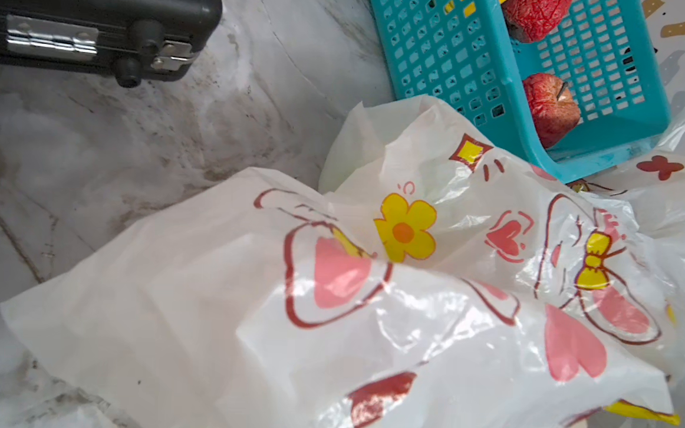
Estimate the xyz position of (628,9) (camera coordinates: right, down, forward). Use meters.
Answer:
(0.297, -0.202, 0.486)

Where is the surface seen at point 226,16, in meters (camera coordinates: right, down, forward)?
(-0.075, -0.117, 0.247)

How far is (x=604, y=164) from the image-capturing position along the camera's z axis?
31.8 centimetres

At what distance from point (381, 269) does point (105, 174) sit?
15.7 centimetres

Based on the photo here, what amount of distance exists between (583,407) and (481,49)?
8.20 inches

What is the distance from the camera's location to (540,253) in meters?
0.167

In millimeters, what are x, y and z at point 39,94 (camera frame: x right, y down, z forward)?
(-141, -52, 166)

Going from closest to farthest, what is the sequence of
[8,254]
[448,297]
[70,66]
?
[448,297] < [8,254] < [70,66]

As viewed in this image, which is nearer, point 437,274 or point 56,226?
point 437,274

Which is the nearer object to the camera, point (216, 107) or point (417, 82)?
point (216, 107)

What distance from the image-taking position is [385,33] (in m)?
0.336

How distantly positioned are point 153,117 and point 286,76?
10.1 cm

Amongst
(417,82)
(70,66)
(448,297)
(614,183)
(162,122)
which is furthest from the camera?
(614,183)

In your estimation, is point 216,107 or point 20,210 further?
point 216,107

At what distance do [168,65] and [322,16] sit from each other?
153 millimetres

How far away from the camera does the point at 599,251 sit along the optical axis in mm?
175

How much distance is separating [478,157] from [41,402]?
210mm

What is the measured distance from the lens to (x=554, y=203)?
0.580ft

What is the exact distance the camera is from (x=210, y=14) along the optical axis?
0.171 m

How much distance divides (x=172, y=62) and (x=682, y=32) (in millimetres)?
735

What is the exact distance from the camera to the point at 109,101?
188 mm

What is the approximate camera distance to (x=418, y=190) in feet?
0.585

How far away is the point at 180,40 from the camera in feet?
0.570
